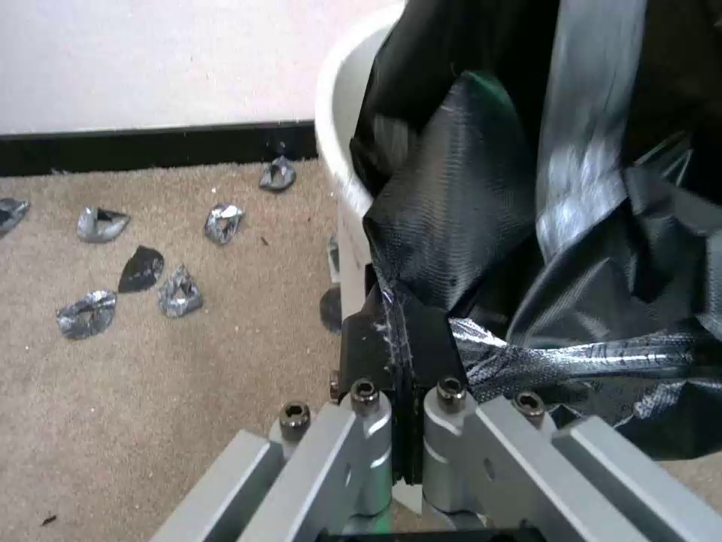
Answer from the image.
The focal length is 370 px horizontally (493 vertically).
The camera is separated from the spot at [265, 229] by 537 millimeters.
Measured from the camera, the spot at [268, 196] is 574 millimeters away.
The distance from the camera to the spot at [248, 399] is 405 millimeters.
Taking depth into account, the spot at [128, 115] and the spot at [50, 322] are 243 millimeters apart.
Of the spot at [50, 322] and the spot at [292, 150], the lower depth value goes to the spot at [50, 322].
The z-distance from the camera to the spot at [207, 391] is 406 millimeters.
